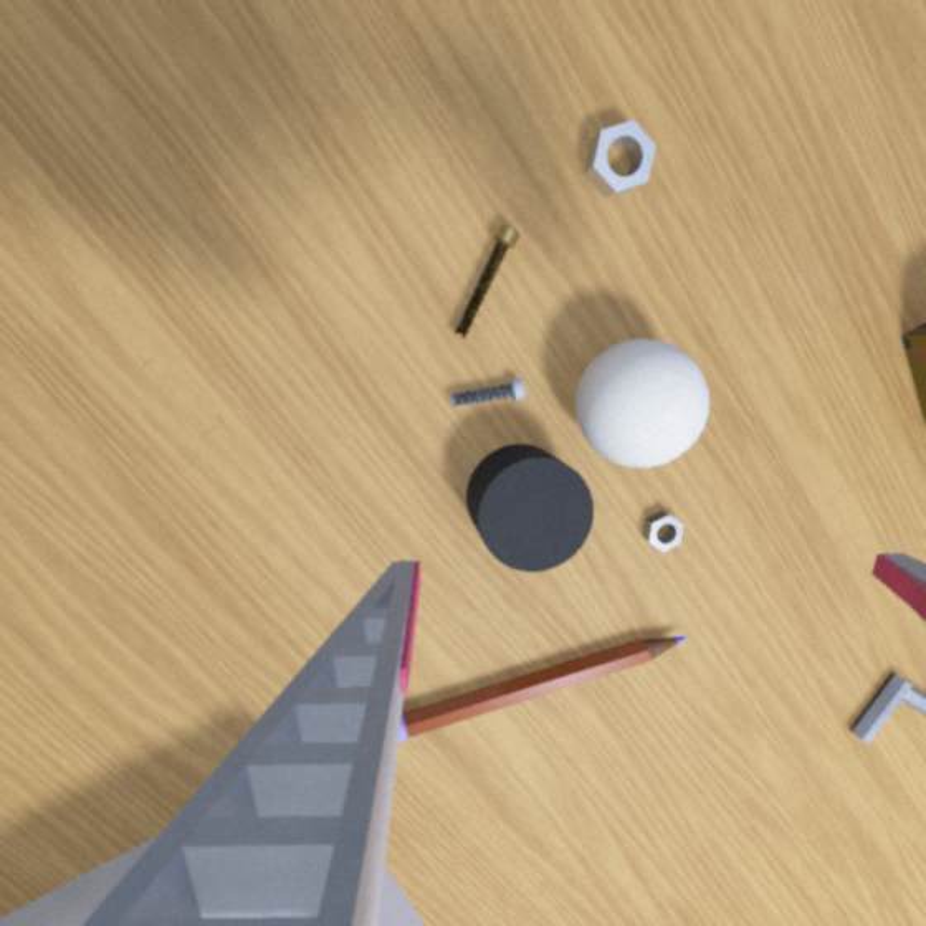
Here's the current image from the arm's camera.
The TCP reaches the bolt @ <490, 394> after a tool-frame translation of 0.027 m to the left, 0.008 m up and 0.100 m forward.
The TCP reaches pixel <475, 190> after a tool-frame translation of 0.032 m to the left, 0.074 m up and 0.116 m forward.
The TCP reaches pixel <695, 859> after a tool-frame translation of 0.070 m to the right, 0.206 m down and 0.085 m forward.
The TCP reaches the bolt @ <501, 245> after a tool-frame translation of 0.023 m to the left, 0.057 m up and 0.109 m forward.
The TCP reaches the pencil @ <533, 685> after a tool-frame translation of 0.009 m to the left, 0.102 m down and 0.081 m forward.
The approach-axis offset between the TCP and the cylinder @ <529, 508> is 0.076 m.
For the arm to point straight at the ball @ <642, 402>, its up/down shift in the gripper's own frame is 0.013 m up.
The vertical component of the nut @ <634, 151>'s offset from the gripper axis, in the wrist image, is 0.086 m up.
